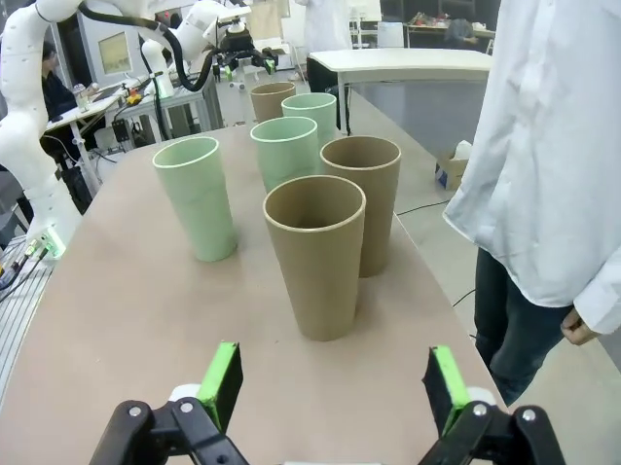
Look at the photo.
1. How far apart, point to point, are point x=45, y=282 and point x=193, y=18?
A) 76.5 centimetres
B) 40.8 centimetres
A
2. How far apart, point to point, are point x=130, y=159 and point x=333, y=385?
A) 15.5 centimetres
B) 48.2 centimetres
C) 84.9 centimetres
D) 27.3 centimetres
C
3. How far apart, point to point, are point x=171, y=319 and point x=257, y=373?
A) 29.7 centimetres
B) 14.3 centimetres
B
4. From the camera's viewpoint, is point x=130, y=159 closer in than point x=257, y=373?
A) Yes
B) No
B
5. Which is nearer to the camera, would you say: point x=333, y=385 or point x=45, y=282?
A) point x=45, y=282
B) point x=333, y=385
B
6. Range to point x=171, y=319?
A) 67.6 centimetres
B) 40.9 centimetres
B
